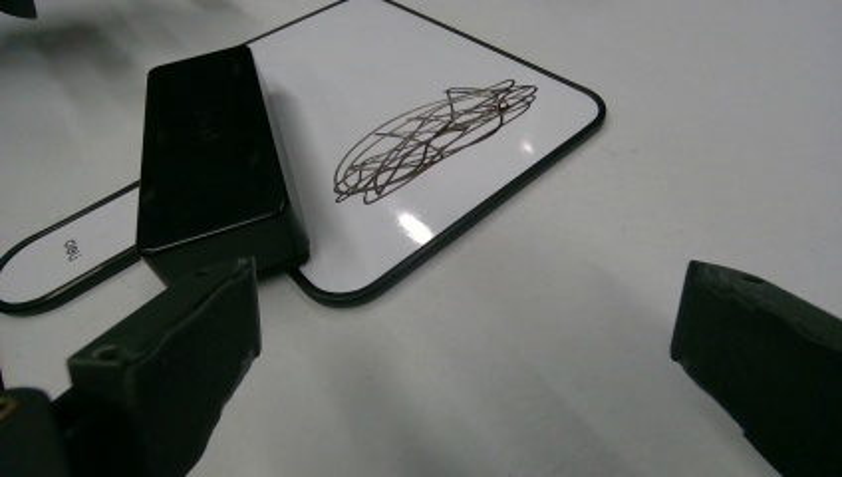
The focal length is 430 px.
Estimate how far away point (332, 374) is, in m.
0.14
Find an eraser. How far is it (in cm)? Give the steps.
Position in the image: (209, 150)
Opposite edges: (139, 189), (279, 152)
Size in pixels = √((279 − 139)² + (189 − 152)²) = 145 px
Physical size ≈ 5.0 cm
Distance = focal length × physical size ÷ size in pixels = 430 × 5.0 ÷ 145 = 14.8 cm
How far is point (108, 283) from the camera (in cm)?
16.9
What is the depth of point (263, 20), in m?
0.30
